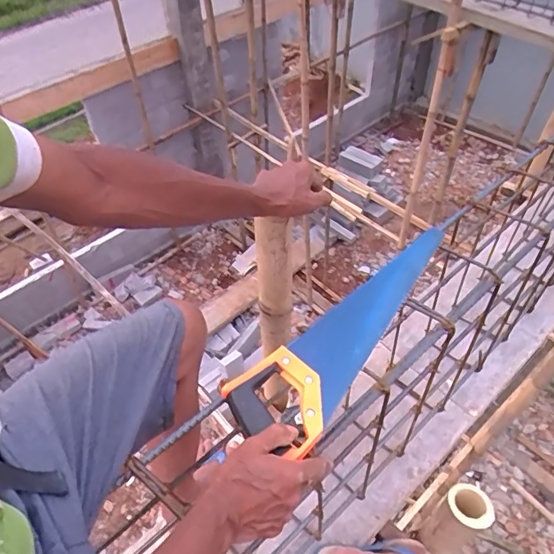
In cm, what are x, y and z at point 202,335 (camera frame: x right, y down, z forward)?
(-11.8, 9.3, 74.1)

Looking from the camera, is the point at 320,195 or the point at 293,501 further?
the point at 320,195

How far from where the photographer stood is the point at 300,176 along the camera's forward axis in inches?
24.62

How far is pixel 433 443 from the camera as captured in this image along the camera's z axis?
1029 millimetres

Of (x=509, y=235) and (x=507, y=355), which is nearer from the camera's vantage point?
(x=507, y=355)

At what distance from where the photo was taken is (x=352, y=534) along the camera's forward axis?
906mm

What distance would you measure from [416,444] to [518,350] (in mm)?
392

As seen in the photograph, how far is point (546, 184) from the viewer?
1176 mm

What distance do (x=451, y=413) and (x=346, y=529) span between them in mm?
370

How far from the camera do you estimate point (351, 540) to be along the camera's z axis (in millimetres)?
900

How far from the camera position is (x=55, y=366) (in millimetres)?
549

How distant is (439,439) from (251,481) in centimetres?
71.0

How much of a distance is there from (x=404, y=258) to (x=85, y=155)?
47.0 cm

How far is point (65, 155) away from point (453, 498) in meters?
0.786

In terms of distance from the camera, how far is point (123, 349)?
1.954ft

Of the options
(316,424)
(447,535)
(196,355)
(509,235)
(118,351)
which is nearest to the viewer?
(316,424)

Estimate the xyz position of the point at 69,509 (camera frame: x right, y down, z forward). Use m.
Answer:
(-0.193, 0.215, 0.432)

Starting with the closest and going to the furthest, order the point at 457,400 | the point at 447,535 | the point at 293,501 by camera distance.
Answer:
the point at 293,501 → the point at 447,535 → the point at 457,400

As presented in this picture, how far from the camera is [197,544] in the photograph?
392mm

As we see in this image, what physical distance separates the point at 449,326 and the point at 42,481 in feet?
1.697

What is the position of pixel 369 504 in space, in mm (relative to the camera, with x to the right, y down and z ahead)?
(186, 458, 939)

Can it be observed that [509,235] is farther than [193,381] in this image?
Yes

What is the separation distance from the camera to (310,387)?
558 mm
